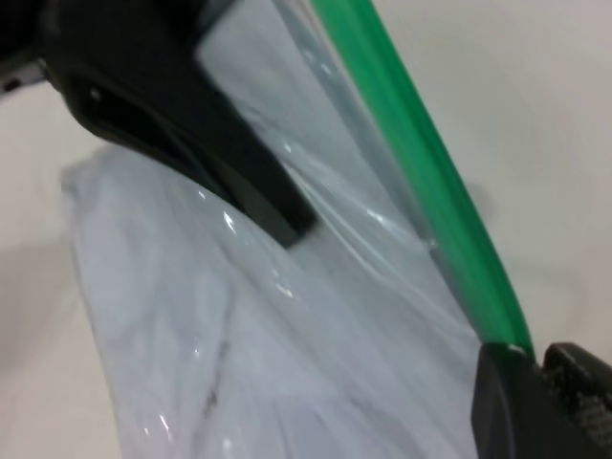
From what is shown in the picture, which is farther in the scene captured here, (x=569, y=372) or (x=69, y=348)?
(x=69, y=348)

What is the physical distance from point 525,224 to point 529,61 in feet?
0.367

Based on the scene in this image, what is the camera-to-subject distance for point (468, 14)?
38.1cm

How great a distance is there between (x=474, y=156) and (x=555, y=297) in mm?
93

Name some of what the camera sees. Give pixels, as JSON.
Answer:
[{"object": "green zipper", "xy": [422, 152]}]

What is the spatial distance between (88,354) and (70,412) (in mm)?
33

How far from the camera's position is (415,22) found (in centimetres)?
39.3

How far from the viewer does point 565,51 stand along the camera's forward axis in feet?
1.107

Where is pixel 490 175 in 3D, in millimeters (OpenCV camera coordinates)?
(101, -32, 312)

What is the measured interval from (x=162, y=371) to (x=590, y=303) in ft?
0.716

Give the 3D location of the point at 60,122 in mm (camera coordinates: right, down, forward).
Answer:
(-188, -88, 461)

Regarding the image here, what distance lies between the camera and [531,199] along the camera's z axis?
29.6 cm

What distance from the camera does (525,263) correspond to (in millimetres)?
280

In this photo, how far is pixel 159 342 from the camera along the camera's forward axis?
330 millimetres

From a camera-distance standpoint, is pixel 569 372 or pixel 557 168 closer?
pixel 569 372

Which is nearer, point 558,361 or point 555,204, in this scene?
point 558,361

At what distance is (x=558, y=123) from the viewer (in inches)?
12.35

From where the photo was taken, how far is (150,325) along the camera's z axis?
0.337 meters
